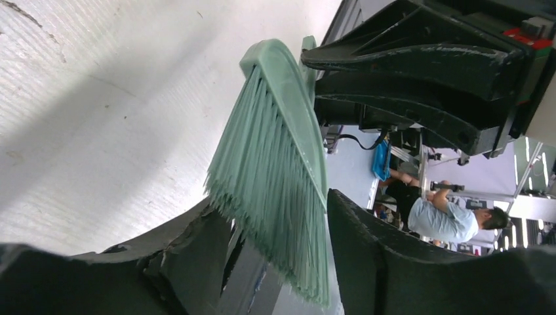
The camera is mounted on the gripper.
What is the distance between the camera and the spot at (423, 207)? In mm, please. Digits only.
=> 2970
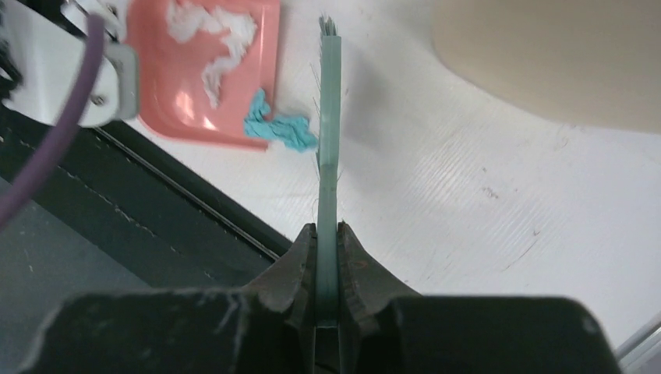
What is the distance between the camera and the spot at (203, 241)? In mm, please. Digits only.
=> 402
